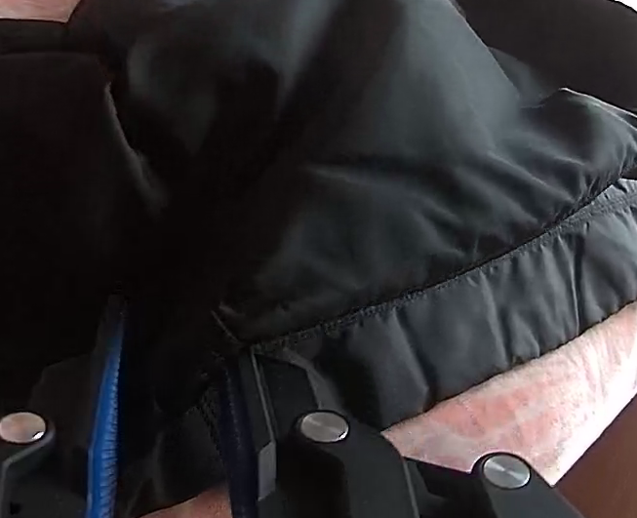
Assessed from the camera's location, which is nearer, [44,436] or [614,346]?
[44,436]

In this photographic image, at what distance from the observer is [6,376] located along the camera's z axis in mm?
147

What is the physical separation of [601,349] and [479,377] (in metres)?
0.113

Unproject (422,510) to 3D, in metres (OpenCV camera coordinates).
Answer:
(0.015, 0.033, 0.074)

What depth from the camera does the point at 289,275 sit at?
0.132m

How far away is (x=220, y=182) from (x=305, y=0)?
0.179 feet

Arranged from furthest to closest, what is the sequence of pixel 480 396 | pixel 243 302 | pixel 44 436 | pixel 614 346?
pixel 614 346 → pixel 480 396 → pixel 243 302 → pixel 44 436

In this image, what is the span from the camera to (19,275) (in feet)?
0.479

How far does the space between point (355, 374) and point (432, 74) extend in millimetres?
106

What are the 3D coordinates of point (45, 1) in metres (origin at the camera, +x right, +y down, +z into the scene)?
(-0.125, -0.120, 0.240)

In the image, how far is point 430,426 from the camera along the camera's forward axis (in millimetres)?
233

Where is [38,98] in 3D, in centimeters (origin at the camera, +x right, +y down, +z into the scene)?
(-7.2, -4.1, 13.9)

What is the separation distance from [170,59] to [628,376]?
1.001 ft

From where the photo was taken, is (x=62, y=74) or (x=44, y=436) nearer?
(x=44, y=436)

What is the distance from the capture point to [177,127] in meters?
0.141

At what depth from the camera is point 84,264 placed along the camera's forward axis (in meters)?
0.147

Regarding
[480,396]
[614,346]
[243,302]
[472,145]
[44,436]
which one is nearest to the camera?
[44,436]

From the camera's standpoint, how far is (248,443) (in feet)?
0.260

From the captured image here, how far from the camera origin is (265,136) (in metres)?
0.143

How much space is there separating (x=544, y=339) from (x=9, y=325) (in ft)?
0.769

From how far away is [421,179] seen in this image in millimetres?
148

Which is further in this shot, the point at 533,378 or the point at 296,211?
the point at 533,378
